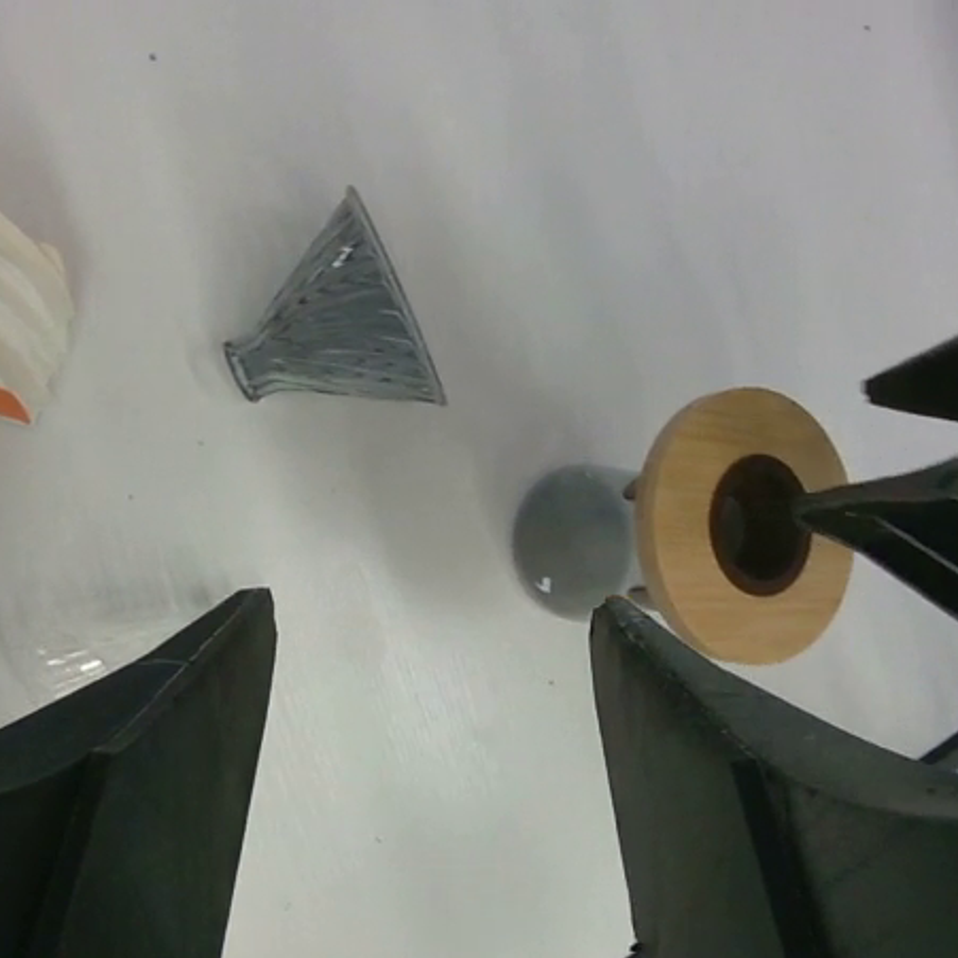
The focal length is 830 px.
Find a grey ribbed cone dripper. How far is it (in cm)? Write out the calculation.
Pixel: (338, 334)
Edge pixels: (230, 368), (401, 294)
Span in the image = √((401 − 230)² + (368 − 294)²) = 186 px
True span ≈ 8.7 cm
Distance from the camera = focal length × true span ÷ span in the image = 830 × 8.7 ÷ 186 = 38.8 cm
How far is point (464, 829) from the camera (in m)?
0.44
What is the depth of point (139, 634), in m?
0.38
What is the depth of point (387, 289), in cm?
35.9
